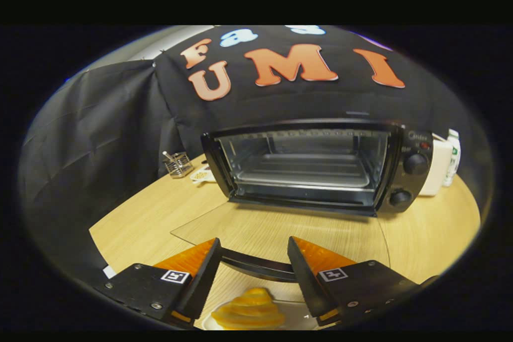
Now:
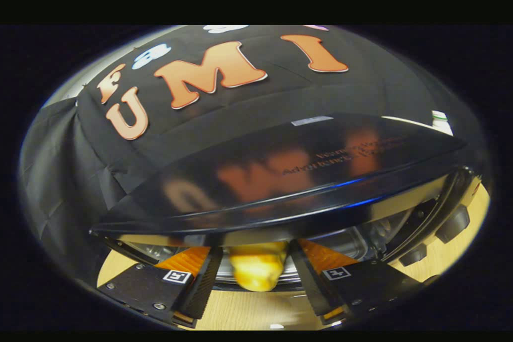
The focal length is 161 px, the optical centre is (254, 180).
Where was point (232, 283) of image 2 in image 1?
[278, 202]
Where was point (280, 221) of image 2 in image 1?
moved
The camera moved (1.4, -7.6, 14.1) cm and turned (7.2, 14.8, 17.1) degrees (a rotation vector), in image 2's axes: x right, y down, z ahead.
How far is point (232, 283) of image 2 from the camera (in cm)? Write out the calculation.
Same point in image 1: (278, 202)
Lens distortion: too large to triangulate
Depth by eye ~ 17.5 cm
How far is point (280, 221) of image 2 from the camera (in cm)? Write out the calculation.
Same point in image 1: it moved, so can't triangulate
Depth by eye ~ 6.6 cm
